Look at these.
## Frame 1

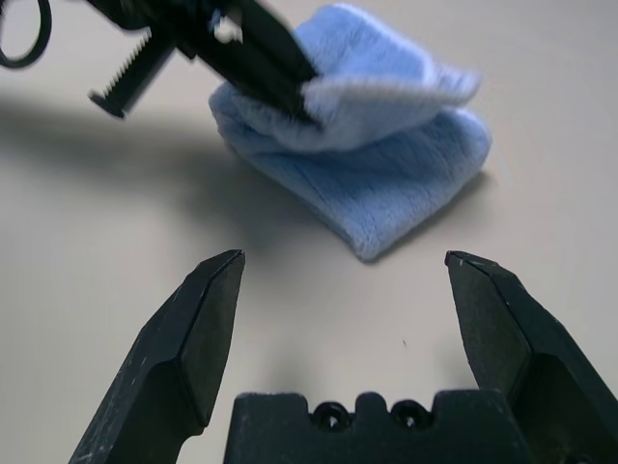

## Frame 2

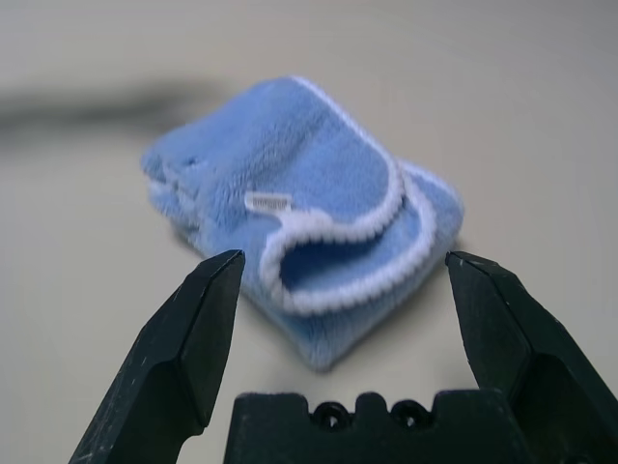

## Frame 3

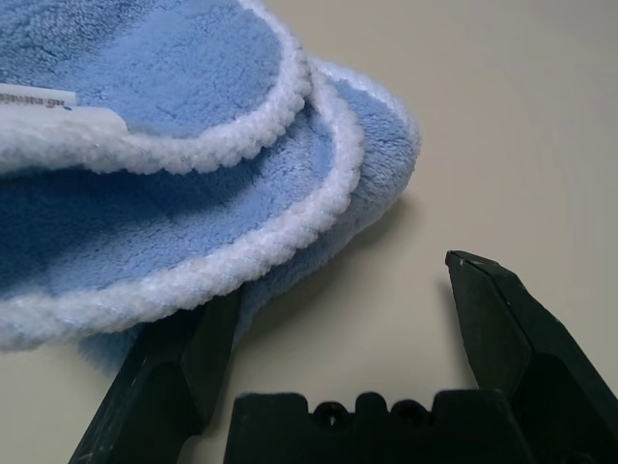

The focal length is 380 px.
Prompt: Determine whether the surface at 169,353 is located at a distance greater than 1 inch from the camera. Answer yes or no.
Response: yes

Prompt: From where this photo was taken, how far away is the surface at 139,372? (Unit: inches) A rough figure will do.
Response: 3 inches

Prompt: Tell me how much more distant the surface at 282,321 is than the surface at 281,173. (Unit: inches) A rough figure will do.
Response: 1 inch

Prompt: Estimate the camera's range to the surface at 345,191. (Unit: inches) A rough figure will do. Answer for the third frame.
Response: 4 inches

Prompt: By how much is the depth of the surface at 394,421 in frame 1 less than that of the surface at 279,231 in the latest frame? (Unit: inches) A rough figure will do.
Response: 1 inch

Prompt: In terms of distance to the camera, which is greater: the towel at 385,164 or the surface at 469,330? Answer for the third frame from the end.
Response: the towel at 385,164

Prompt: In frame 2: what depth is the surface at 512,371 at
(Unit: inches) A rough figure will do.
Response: 3 inches

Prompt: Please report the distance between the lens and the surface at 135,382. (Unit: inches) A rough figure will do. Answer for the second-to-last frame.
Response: 3 inches

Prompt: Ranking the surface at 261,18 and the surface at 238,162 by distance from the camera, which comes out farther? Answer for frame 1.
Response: the surface at 238,162

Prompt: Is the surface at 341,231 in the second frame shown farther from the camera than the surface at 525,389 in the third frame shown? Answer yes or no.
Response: yes

